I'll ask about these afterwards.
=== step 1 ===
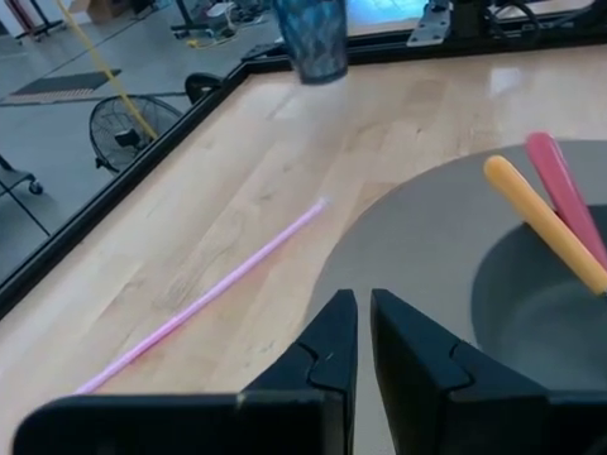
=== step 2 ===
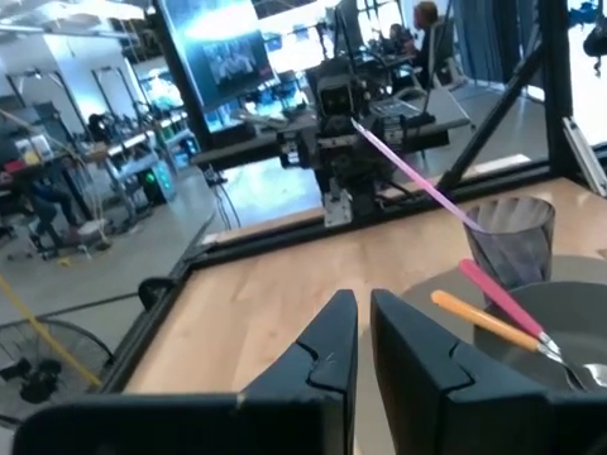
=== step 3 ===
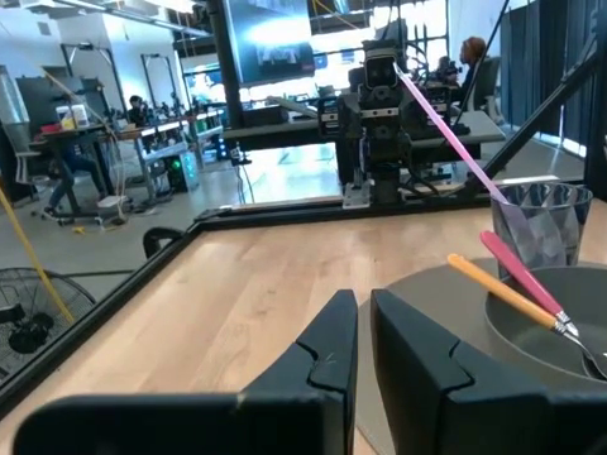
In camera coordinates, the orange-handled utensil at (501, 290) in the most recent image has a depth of 32.9 centimeters.
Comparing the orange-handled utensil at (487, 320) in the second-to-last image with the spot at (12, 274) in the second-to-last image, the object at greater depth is the spot at (12, 274) in the second-to-last image.
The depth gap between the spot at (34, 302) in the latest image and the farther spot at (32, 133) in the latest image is 260.1 centimeters.
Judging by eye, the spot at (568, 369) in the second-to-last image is 33.9 centimeters from the camera.
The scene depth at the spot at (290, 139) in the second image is 56.3 centimeters.
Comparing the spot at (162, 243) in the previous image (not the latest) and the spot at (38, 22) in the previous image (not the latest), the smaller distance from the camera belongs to the spot at (162, 243) in the previous image (not the latest).
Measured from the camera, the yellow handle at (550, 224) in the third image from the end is 22.3 centimeters away.
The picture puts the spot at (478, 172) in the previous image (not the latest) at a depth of 81.0 centimeters.
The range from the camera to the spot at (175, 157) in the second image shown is 520.1 centimeters.
